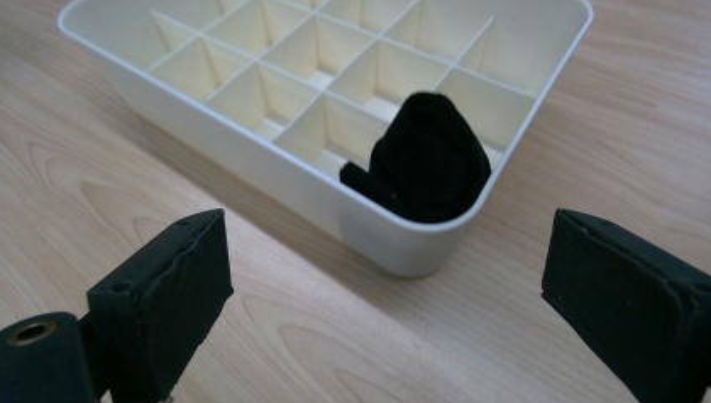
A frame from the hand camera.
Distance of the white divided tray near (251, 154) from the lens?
19.4 centimetres from the camera.
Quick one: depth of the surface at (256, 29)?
It's 31.0 centimetres away.
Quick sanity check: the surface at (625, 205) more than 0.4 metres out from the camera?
no
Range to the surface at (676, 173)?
Roughly 24.3 centimetres from the viewpoint.
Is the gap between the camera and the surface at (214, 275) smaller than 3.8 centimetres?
no
